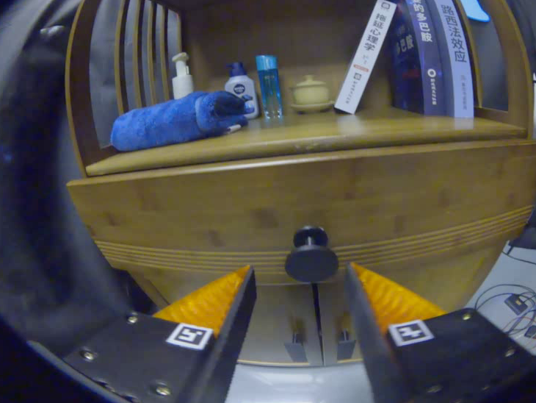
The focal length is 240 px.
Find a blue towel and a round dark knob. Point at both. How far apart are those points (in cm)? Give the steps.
Blue towel: at (197, 116), depth ≈ 24.1 cm
Round dark knob: at (311, 265), depth ≈ 16.0 cm
Gap across the image ≈ 19.4 cm
Depth gap = 24.1 - 16.0 = 8.1 cm
Total distance = sqrt(gap across the image^2 + depth gap^2) = sqrt(19.4^2 + 8.1^2) = 21.0 cm
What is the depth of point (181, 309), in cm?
8.4
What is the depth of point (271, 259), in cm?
21.2
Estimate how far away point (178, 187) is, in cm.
18.4
